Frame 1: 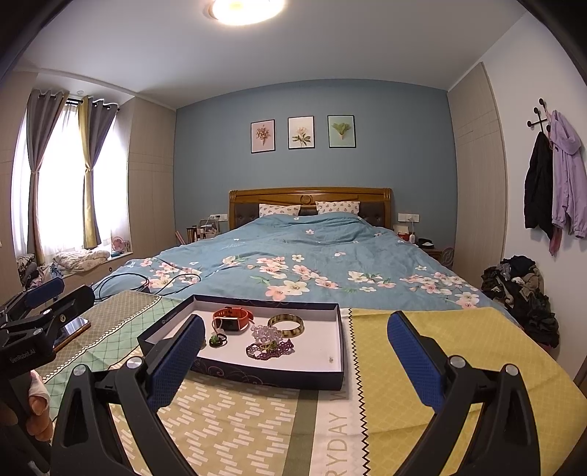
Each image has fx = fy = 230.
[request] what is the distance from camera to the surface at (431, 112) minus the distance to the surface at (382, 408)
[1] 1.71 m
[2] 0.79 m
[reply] 1
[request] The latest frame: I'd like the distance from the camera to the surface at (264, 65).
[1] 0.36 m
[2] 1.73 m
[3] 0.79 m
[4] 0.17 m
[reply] 2
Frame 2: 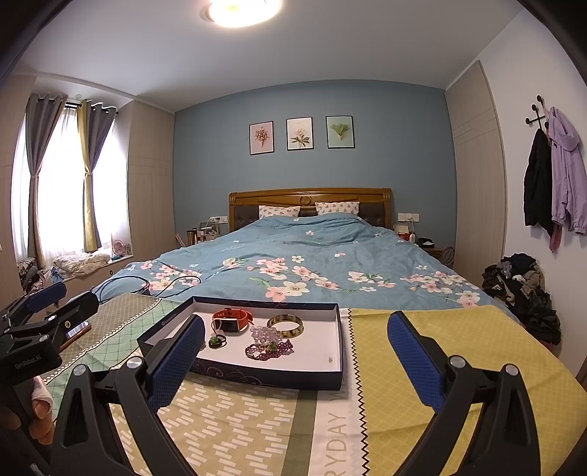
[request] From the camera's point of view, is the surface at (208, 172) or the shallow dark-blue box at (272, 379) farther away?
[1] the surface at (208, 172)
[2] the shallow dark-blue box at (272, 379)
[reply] 1
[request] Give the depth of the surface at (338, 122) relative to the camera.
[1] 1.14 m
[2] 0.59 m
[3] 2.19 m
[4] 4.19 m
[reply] 3
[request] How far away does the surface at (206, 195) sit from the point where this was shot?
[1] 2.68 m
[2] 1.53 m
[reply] 1
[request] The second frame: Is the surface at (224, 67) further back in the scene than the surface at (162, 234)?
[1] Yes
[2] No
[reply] 2
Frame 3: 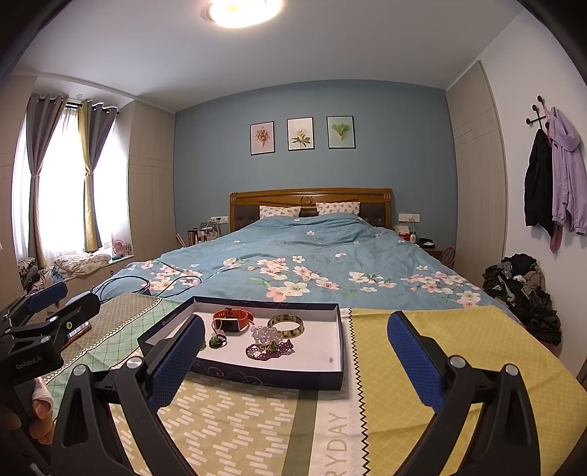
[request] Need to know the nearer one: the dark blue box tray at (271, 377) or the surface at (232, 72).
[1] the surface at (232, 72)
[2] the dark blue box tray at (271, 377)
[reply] 2
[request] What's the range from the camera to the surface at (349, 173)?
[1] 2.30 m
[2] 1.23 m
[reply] 1
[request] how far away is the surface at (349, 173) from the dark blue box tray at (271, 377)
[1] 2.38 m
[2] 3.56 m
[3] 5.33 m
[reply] 1
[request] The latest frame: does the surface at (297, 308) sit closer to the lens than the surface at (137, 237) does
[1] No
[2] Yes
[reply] 2
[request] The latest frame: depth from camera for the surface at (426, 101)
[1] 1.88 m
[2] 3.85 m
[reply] 1
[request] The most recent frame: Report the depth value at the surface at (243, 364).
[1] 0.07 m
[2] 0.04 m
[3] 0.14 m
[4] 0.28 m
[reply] 4
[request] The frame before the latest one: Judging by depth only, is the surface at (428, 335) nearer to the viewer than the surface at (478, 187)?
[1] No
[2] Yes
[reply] 2
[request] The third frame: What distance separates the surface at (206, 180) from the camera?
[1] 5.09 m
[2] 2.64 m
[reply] 2
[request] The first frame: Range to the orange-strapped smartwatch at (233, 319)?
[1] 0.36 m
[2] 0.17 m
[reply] 1
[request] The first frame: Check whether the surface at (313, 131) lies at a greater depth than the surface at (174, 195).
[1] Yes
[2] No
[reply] 2
